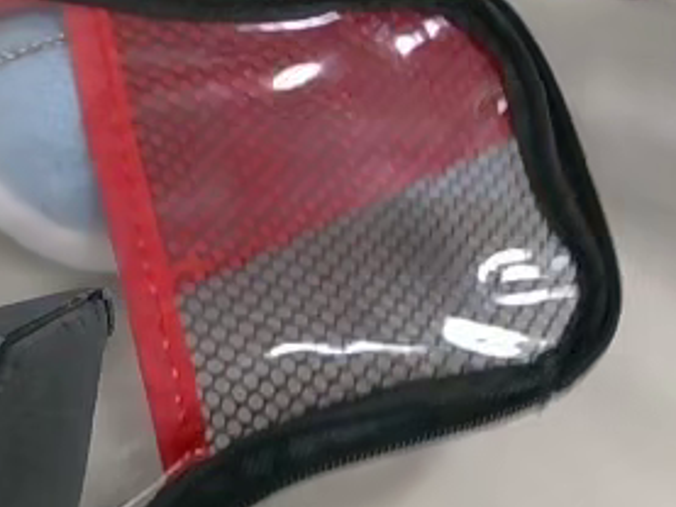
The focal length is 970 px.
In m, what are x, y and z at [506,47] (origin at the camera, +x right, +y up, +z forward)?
(0.050, 0.062, 0.289)

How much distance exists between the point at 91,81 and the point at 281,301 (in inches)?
3.11

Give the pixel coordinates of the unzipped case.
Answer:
(303, 213)

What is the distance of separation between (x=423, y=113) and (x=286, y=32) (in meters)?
0.05

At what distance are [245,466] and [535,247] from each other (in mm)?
105

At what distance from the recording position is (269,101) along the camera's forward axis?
0.26 meters

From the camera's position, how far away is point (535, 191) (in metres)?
0.27

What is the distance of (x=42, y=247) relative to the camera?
9.93 inches

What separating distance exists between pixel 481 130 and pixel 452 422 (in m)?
0.10

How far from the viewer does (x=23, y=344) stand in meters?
0.08

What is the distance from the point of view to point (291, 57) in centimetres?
27.1

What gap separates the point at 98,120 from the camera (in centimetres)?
24.6

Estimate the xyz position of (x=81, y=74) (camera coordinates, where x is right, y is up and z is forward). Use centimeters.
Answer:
(-6.8, 4.8, 25.5)

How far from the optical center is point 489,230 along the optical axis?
25.9 centimetres

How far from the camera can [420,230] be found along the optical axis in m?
0.25
